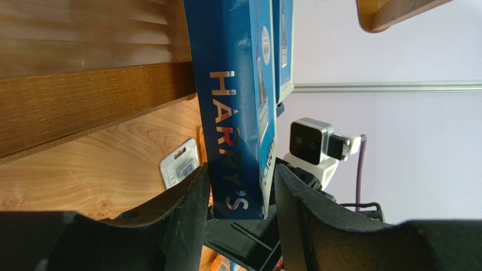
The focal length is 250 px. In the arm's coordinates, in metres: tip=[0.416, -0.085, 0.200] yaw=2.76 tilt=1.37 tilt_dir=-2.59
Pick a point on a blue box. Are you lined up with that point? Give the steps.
Blue box: at (230, 23)
Going straight down, the gripper lands at: (37, 159)
Offset right in the image ≈ -0.049 m (as if seen from straight overhead; perspective puts the point's pixel right of the landing spot)
Offset up in the image ≈ 0.065 m
Image right, in the arm's axes = (cos(yaw), sin(yaw)) = (cos(2.76), sin(2.76)) = (-0.928, 0.372)
Image up, in the arm's axes = (-sin(yaw), cos(yaw)) = (-0.372, -0.928)
Move = offset right · image right + offset up · image up = -0.049 · (-0.928, 0.372) + 0.065 · (-0.372, -0.928) = (0.021, -0.079) m
Goal = tip + move = (0.416, -0.085) + (0.021, -0.079) = (0.437, -0.164) m
Length of the move = √(0.021² + (-0.079)²) = 0.082 m
Lined up (within 0.02 m)? 0.082 ≥ 0.02, so no
